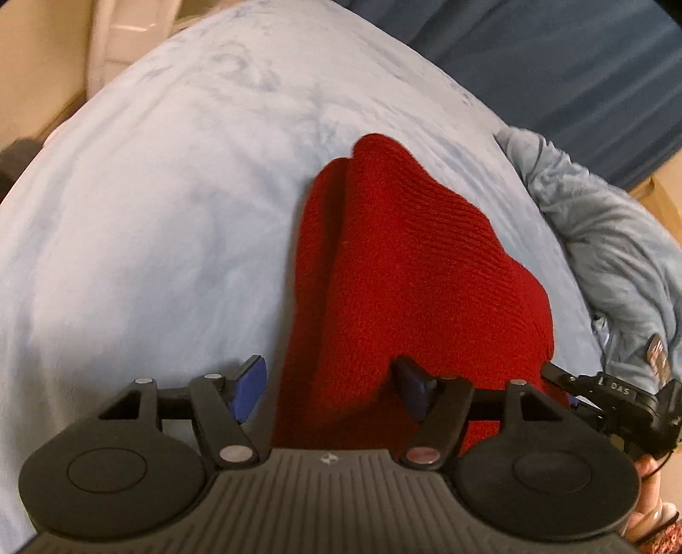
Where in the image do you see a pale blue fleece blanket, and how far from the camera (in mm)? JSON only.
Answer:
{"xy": [179, 205], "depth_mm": 199}

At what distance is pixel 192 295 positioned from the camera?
0.18m

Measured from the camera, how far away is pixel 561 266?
635 mm

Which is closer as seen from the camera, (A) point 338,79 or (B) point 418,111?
(A) point 338,79

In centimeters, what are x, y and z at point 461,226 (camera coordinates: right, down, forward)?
(9.2, -4.2, 20.9)

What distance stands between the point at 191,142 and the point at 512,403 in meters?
0.28

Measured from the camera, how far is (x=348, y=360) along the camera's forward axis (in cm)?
14.7

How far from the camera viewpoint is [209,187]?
8.61 inches

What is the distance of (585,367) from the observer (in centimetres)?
47.9

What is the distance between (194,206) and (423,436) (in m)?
0.20

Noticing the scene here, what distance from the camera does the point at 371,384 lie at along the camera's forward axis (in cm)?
14.4

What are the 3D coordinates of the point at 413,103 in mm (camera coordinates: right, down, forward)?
(171, -381, 572)

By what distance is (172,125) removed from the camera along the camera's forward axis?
8.93 inches

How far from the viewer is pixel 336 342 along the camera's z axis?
0.15m

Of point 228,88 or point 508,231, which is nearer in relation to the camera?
point 228,88

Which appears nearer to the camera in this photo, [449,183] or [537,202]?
[449,183]

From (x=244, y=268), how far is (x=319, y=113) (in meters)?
0.25

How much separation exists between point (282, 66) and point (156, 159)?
28.1 cm

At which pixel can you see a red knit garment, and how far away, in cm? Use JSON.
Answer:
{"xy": [397, 264], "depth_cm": 19.2}
